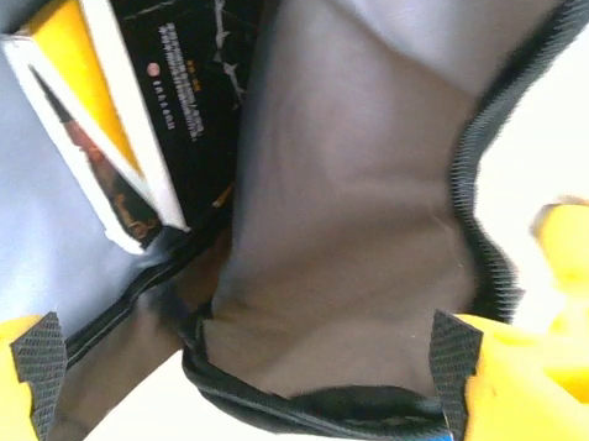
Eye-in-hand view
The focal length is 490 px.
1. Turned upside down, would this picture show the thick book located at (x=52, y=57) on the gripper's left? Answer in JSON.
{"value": "no"}
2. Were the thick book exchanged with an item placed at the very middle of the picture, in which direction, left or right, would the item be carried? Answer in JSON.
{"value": "left"}
